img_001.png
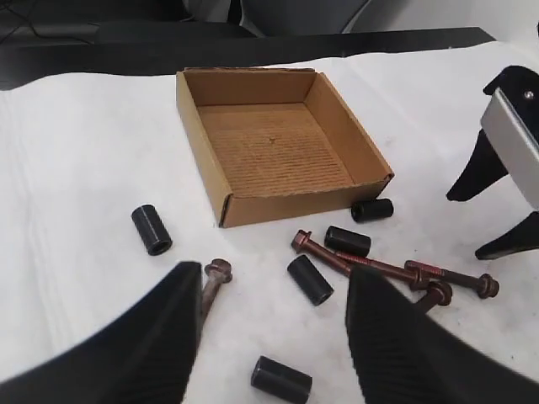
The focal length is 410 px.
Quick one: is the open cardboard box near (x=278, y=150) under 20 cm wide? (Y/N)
Y.
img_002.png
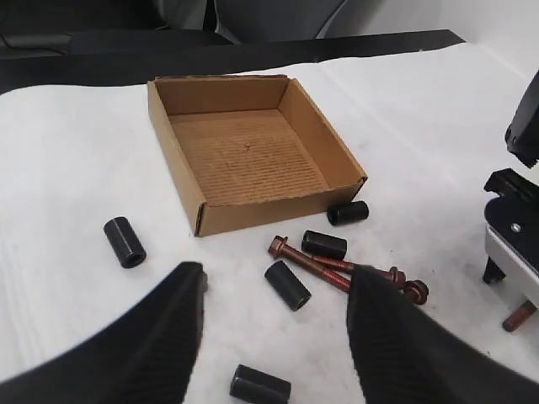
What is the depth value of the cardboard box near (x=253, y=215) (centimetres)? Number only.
32.7
